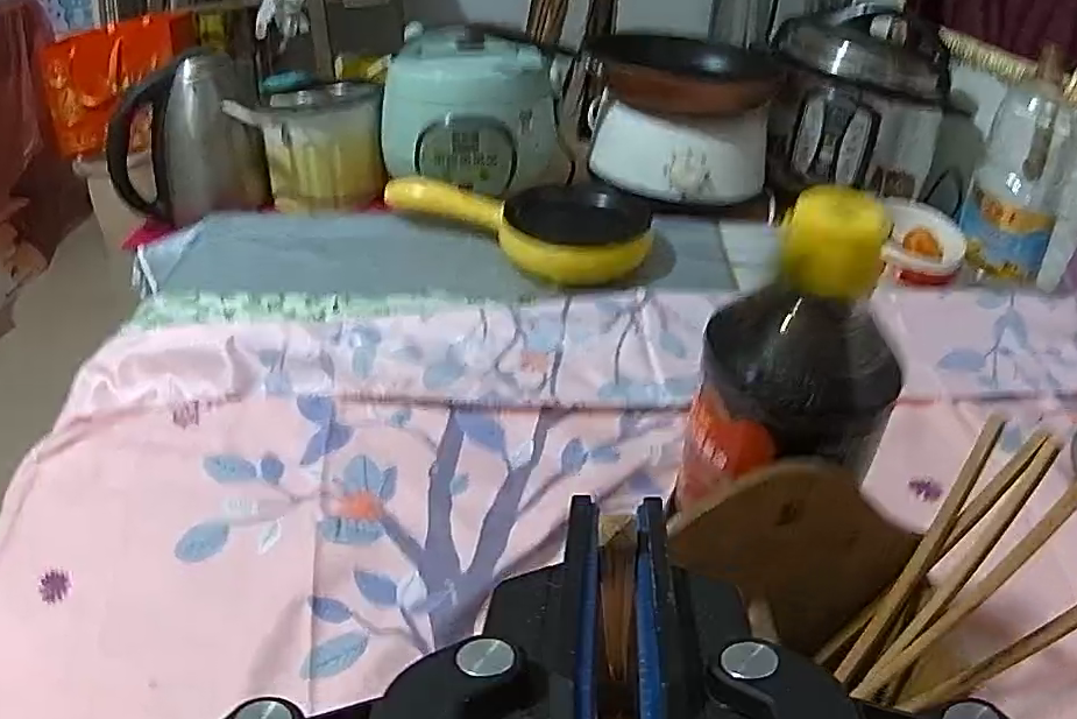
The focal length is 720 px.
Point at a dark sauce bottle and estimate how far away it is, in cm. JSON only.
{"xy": [803, 373], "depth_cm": 23.3}
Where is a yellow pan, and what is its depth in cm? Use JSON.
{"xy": [571, 237], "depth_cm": 67.7}
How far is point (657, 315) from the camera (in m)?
0.610
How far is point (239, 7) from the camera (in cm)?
161.4
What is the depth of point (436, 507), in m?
0.438
